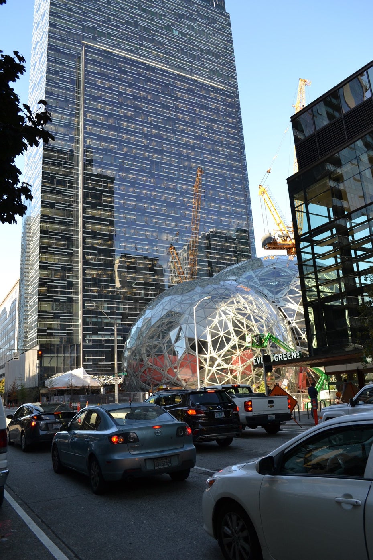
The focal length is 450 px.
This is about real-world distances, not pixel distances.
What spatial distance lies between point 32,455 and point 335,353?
1716 centimetres

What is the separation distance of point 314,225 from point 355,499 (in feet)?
85.8

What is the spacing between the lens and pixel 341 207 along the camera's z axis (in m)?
26.5

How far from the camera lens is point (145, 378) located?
4112cm

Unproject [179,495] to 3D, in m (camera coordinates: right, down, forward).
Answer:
(-0.11, 3.60, 7.48)

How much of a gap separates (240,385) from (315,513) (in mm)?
15615

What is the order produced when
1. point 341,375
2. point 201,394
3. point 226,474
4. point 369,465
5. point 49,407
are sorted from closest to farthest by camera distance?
point 369,465
point 226,474
point 201,394
point 49,407
point 341,375

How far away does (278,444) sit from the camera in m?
13.0

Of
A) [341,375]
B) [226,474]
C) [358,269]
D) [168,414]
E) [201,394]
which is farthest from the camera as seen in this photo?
[341,375]

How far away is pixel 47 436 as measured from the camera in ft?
46.9

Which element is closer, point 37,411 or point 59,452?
point 59,452

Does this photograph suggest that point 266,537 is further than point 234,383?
No

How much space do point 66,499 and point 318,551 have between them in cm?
543

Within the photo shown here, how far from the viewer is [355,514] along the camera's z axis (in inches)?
125

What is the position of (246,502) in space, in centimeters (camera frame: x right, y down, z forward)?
(56, 205, 412)

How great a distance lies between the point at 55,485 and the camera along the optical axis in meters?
8.88

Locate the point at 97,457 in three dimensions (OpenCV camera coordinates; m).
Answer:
(-1.55, 3.06, 7.74)

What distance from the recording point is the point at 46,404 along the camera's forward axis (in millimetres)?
16000

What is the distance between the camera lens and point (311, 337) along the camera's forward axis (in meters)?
27.8

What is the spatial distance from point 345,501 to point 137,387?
136 ft

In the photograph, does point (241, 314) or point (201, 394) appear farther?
point (241, 314)

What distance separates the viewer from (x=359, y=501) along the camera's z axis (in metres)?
3.19

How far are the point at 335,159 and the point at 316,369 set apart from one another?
52.0ft
